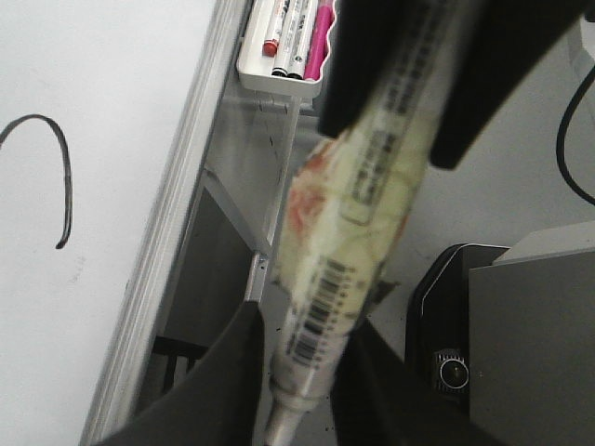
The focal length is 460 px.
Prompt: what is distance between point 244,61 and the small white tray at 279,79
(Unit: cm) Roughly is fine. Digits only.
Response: 4

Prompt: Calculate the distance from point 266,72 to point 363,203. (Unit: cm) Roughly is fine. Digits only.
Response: 39

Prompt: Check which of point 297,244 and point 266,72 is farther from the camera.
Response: point 266,72

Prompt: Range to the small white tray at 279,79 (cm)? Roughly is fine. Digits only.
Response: 44

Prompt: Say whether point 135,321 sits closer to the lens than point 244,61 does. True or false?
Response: true

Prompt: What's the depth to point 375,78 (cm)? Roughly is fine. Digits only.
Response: 8

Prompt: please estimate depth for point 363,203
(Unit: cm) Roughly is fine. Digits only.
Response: 8

